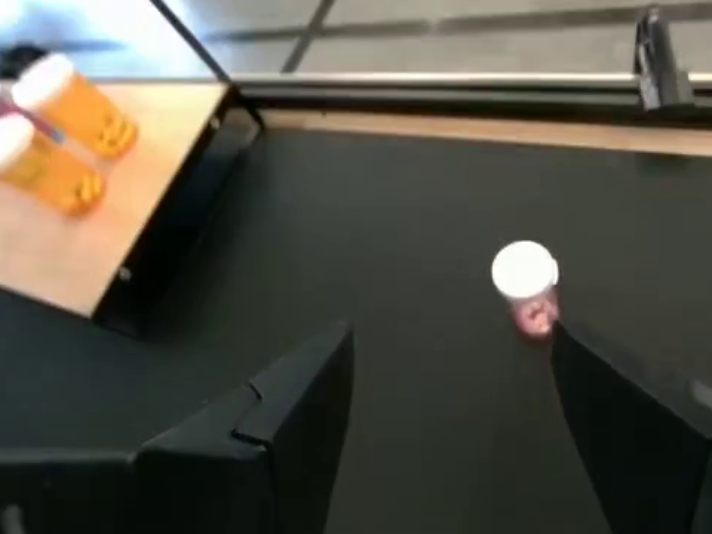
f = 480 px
Prompt: Which way should the camera turn, left or right, for the pink bottle seen at <525, 269> to leave the frame before whatever is at the centre of the current view does? Return JSON.
Response: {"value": "left"}

Prompt: If you scatter-plot the objects' pixel coordinates on matplotlib's default y-up axes without inverting them, which of the pink bottle seen at <525, 269> or the white cap seen at <43, 80> is plotted higher? Return JSON.
Response: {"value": "the pink bottle"}

Prompt: To crop the pink bottle seen at <525, 269> out of the photo while keeping the white cap seen at <43, 80>, which edge should you trim from: top or bottom? Return JSON.
Response: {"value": "bottom"}

Prompt: Coming at the white cap seen at <43, 80> from the side opposite the gripper: is that from the right or left in the image? Return JSON.
Response: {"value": "left"}

